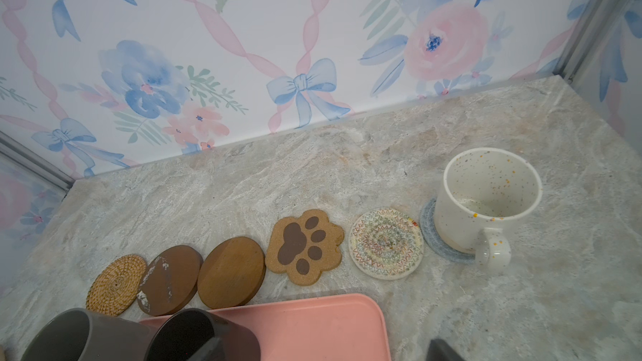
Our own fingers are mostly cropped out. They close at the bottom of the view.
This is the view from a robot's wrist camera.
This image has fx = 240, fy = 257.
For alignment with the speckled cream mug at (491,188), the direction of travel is right.
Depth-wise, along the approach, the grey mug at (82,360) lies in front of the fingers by 0.088 m.
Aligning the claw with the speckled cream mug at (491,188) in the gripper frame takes 0.214 m to the right and 0.023 m down.
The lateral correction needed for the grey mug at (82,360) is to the left.
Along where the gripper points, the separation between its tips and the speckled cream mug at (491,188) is 0.223 m.
